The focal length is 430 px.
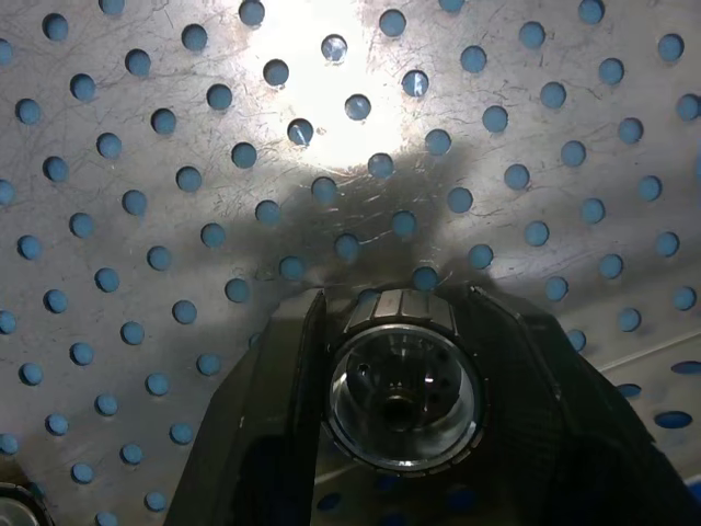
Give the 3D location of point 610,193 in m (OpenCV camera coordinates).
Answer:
(0.067, -0.019, 0.108)

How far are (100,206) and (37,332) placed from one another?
0.04 m

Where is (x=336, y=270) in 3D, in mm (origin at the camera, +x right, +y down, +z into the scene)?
(-3, 1, 112)

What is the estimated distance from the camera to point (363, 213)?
0.11m

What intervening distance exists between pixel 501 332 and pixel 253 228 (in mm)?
65

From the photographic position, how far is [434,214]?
0.11 m

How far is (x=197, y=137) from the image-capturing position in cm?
10.9

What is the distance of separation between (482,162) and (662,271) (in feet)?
0.18

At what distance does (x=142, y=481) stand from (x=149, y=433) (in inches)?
0.55

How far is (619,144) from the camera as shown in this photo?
0.352 feet

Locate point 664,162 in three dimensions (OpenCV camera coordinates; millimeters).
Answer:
(81, -27, 107)

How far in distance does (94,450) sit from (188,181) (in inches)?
3.06

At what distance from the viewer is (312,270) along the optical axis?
112 millimetres

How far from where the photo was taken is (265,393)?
0.07 m

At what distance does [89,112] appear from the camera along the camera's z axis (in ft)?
0.36

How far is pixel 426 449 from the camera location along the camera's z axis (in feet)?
0.29

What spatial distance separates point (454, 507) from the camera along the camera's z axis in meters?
0.11

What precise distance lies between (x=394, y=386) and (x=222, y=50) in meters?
0.09
